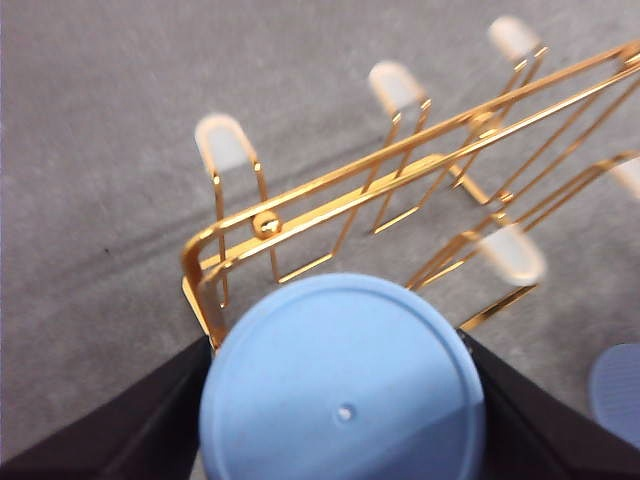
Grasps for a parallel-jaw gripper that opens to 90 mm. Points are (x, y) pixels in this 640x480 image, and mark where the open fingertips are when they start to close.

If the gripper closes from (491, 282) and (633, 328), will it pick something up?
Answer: No

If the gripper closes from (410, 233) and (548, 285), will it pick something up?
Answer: Yes

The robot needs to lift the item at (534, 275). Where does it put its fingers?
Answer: [[429, 235], [527, 304]]

